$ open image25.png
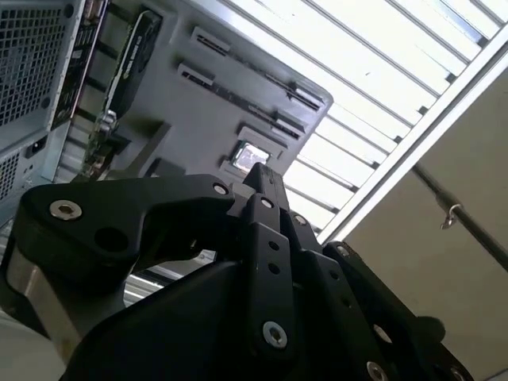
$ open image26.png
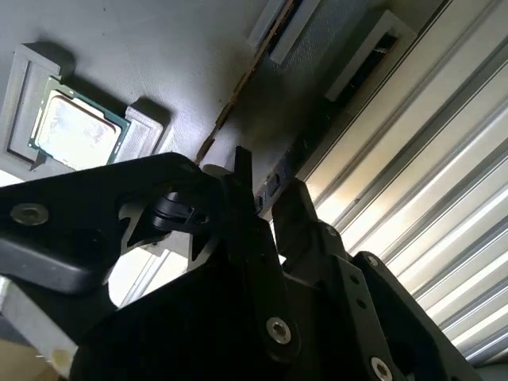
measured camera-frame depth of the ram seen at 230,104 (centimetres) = 15
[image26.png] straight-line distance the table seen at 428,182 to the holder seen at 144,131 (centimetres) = 15
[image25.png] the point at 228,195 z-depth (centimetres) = 11
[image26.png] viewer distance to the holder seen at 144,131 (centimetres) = 14
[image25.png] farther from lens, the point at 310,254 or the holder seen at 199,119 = holder seen at 199,119
